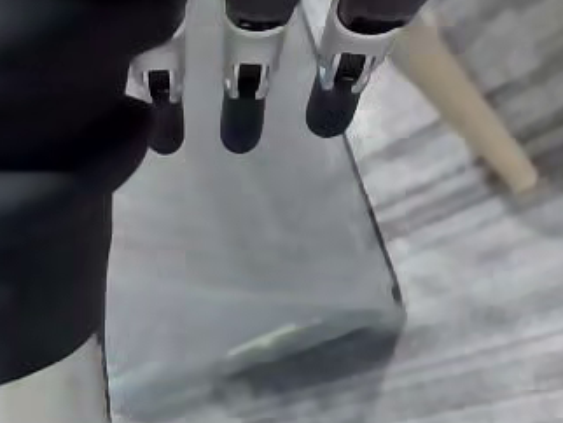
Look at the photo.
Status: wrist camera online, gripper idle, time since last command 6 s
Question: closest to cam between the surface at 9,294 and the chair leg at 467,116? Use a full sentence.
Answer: Looking at the surface at 9,294 and the chair leg at 467,116, the camera sits closer to the surface at 9,294.

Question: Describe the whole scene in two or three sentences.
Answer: Three dark fingertips with pale grey joints hang down from the top of the view, and a large black shape fills much of the left side. Below them is a smooth, slightly shiny grey surface with a dark edge. To the right is a floor with blurred grey and white streaks, where a tan wooden post stands out.

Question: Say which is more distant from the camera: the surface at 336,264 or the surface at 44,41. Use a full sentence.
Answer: From the camera's viewpoint, the farther of the surface at 336,264 and the surface at 44,41 is the surface at 336,264.

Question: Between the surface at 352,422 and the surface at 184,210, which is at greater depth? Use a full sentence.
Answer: Measured from the camera, the farther of the surface at 352,422 and the surface at 184,210 is the surface at 352,422.

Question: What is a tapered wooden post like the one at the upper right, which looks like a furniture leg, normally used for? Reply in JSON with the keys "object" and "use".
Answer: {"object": "furniture leg", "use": "holding up a piece of furniture such as a chair or table"}

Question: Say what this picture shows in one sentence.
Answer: Black robotic fingers reach over a smooth grey surface, with a streaky grey floor and a light wooden leg off to the right.

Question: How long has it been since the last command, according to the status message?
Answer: It has been 6 s since the last command.

